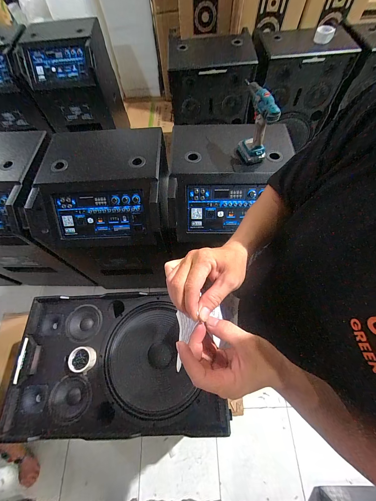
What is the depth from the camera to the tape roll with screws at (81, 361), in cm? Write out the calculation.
Edge pixels: (67, 360), (96, 360)
Real size parallel to the image plane ≈ 11.7 cm
Apparent size = 96 - 67 = 29 px
Focal length ≈ 210 px
Distance from the camera = focal length × real size / apparent size = 210 × 11.7 / 29 = 84.7 cm
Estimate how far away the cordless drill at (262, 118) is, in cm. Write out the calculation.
Edge pixels: (257, 82), (246, 164)
Real size parallel to the image plane ≈ 30.1 cm
Apparent size = √((257 - 246)² + (164 - 82)²) = 83 px
Distance from the camera = focal length × real size / apparent size = 210 × 30.1 / 83 = 76.2 cm
